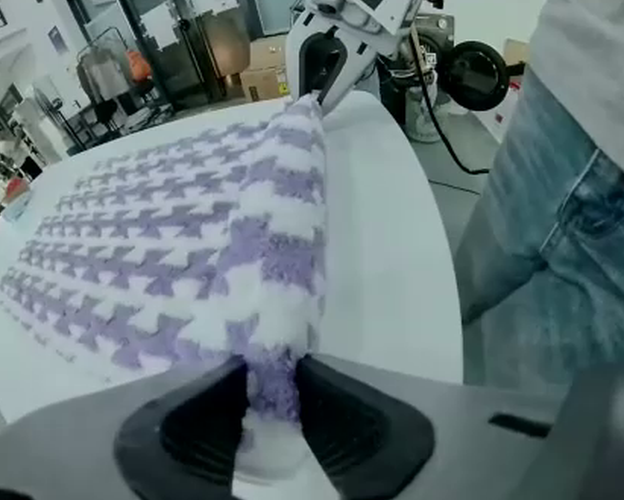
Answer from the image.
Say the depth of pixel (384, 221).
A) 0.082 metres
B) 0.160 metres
B
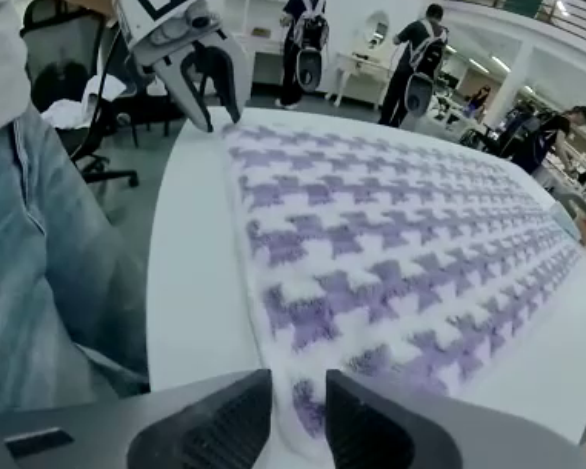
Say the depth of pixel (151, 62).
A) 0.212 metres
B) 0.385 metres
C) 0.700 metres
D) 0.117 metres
A
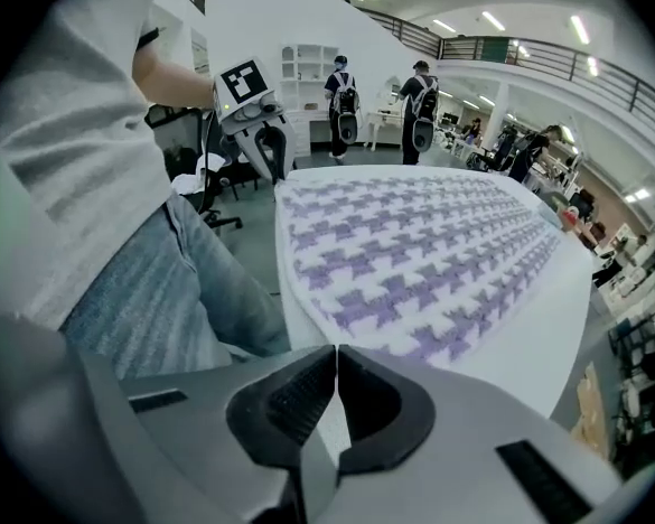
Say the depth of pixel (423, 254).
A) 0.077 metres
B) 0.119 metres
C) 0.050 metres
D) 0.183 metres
D
